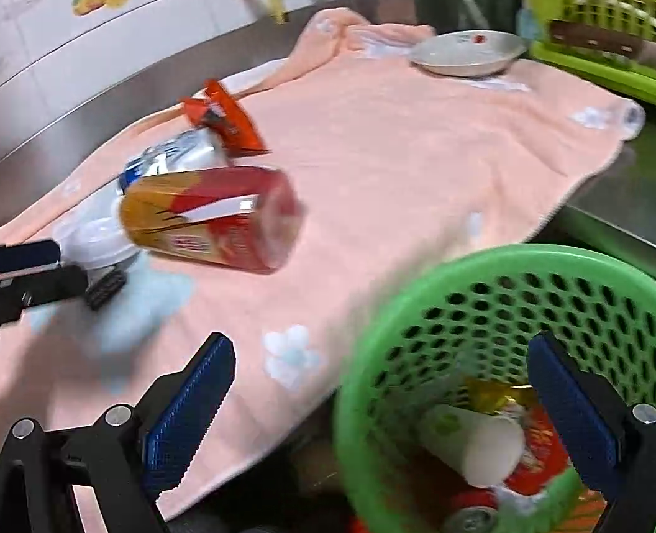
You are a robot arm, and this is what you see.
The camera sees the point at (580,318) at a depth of 28 centimetres.
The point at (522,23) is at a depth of 46 centimetres.
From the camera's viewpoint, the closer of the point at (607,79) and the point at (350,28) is the point at (607,79).
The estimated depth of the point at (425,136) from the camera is 36 centimetres.
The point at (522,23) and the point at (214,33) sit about 53 centimetres from each other.
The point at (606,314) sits 26 centimetres from the camera.
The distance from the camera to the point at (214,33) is 57 centimetres.
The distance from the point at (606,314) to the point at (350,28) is 66 centimetres.
